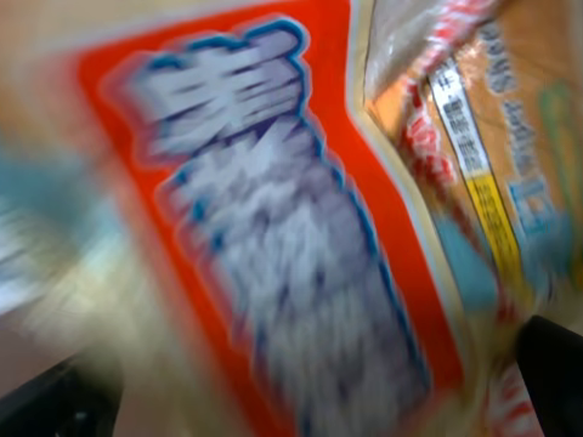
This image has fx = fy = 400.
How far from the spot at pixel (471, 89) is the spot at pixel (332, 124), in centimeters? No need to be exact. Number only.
3
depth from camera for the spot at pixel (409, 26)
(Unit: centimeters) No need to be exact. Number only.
9
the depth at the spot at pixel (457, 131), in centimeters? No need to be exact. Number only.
9
